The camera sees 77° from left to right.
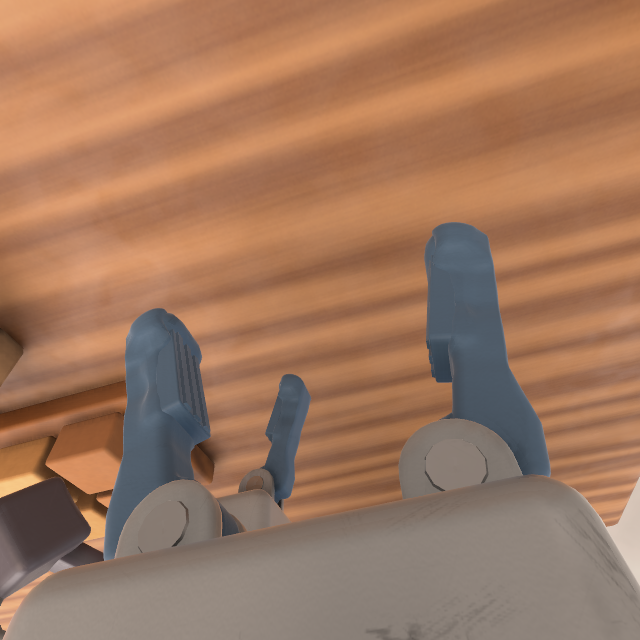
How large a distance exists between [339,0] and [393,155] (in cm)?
7.3

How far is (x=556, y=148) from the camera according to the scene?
0.222m

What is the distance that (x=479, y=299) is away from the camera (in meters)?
0.091

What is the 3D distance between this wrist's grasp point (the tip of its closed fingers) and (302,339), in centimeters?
18.0

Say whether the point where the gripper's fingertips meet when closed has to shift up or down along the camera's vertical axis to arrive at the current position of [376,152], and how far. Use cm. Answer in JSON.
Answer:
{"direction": "up", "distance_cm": 8.2}

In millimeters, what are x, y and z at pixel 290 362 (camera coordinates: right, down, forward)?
(-23, 33, 316)

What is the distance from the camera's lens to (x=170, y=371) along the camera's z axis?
0.101 meters

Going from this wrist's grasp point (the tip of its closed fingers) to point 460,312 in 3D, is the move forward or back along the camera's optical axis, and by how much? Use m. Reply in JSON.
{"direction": "back", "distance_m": 0.035}

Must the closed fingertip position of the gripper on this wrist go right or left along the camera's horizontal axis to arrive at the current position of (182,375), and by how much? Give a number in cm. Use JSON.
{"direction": "left", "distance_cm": 3.0}

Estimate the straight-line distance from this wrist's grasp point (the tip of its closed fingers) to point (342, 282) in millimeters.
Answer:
149

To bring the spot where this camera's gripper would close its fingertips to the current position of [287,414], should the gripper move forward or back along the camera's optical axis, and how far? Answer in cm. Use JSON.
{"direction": "forward", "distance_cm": 10.5}

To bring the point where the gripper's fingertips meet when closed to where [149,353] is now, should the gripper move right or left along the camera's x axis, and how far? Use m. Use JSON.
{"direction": "left", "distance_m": 0.041}

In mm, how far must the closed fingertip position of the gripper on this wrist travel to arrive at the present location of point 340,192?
126

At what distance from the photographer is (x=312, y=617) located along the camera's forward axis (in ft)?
0.133

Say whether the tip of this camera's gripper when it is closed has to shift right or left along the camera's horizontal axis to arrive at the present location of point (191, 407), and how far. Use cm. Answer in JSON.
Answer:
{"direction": "left", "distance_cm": 2.6}

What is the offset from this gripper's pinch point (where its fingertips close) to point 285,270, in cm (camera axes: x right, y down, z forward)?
(-1.7, -2.4, 13.8)

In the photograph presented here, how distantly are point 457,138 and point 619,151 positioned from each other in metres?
0.095

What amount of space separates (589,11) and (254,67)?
154 millimetres

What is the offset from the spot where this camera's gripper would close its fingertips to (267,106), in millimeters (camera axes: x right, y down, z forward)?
(-21, -97, 75)

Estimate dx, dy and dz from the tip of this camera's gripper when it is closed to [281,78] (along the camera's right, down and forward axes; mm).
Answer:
(-13, -107, 68)
